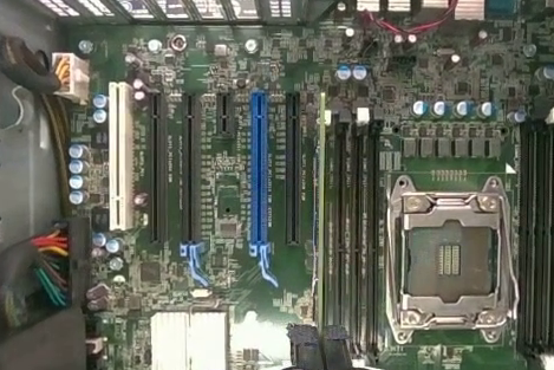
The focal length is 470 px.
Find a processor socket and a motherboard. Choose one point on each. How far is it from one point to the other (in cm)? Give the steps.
Processor socket: pixel (450, 277), depth ≈ 28.3 cm
Motherboard: pixel (345, 171), depth ≈ 28.2 cm
Offset in the image plane ≈ 9.1 cm
Depth offset = 28.3 - 28.2 = 0.1 cm
Straight-line distance = √(offset in the image plane² + depth offset²) = √(9.1² + 0.1²) = 9.1 cm
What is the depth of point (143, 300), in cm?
28.4
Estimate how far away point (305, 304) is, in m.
0.286
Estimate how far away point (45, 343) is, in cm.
22.1
